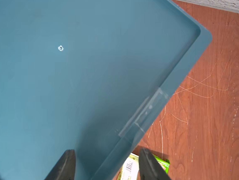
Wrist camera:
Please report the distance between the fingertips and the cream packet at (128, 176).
The gap from the gripper tips to the cream packet at (128, 176) is around 22.9 cm.
